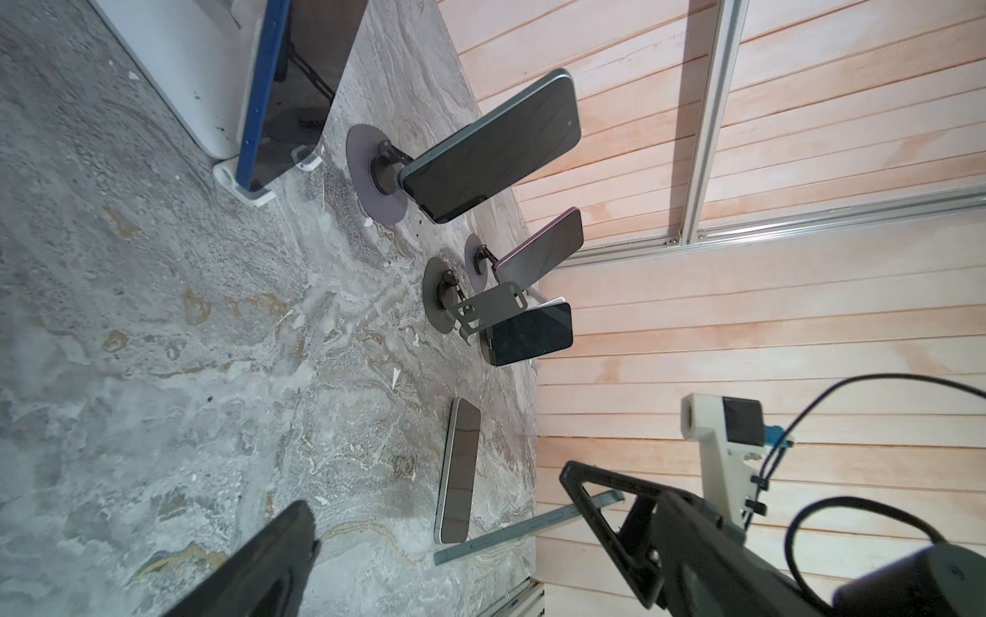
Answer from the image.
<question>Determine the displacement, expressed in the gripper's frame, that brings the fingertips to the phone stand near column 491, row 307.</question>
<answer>Right: 1.3 centimeters / down: 6.8 centimeters / forward: 27.4 centimeters</answer>
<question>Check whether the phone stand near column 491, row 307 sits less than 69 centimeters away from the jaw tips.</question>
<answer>Yes</answer>
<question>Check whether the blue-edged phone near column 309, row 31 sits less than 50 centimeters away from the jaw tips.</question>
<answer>Yes</answer>
